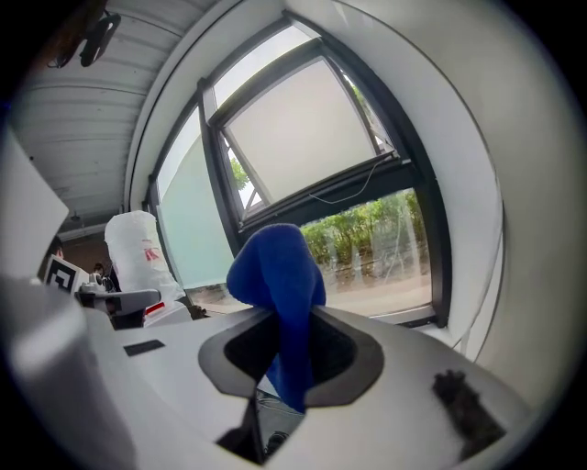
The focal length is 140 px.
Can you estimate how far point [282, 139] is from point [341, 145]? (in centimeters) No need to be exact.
35 centimeters
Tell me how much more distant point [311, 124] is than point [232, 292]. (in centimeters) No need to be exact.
55 centimeters
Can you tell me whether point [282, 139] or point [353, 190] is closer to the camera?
point [353, 190]
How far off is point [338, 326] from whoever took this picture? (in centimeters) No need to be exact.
6 centimeters
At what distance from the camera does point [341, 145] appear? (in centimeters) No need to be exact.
65 centimeters
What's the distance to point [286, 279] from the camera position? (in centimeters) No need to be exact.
9 centimeters
